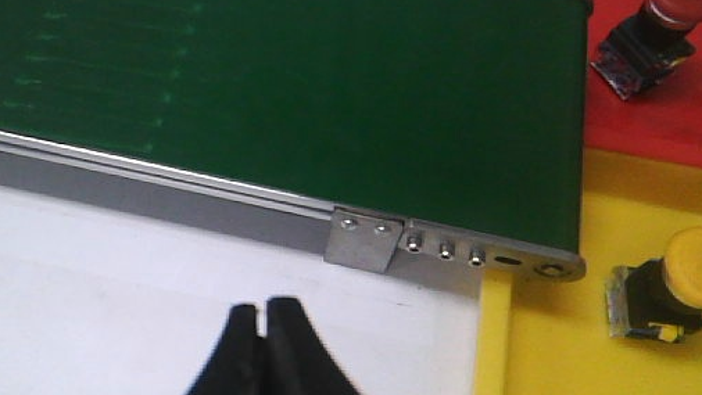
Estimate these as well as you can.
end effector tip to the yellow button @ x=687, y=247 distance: 250 millimetres.
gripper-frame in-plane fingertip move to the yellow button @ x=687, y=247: Right: 181 millimetres; down: 63 millimetres.
